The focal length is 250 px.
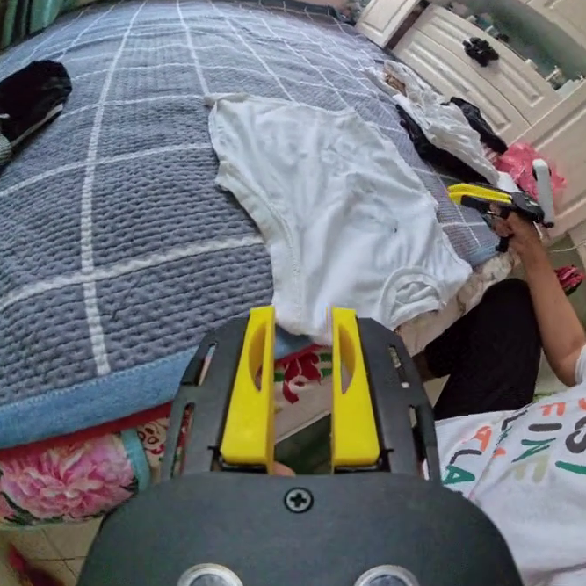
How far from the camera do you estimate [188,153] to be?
0.248 metres

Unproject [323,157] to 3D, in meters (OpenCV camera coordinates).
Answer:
(0.045, -0.206, 0.344)

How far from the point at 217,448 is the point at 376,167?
0.460 metres

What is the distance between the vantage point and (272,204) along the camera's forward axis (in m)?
0.261

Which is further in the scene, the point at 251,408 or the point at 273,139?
the point at 273,139

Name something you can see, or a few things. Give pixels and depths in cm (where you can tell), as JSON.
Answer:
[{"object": "white printed shirt", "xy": [580, 479]}, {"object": "bedside", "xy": [468, 226], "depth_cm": 47.2}, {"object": "blue-grey checked bed cover", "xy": [123, 234], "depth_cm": 18.9}]

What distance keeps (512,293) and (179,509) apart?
58.7cm

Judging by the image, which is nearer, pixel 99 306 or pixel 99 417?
pixel 99 417

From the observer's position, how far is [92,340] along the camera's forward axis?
0.485ft

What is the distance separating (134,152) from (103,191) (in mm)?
69

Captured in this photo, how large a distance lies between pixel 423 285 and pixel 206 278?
26.5 centimetres

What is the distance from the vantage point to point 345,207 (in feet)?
1.014

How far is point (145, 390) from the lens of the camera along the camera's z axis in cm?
15.1

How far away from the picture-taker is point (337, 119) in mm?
425

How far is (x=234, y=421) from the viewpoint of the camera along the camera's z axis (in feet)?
0.223

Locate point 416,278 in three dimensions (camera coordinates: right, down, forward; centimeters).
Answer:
(16.5, -2.2, 30.4)

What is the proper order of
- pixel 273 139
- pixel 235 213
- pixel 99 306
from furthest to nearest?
pixel 273 139 > pixel 235 213 > pixel 99 306

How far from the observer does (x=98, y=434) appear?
12.9 centimetres
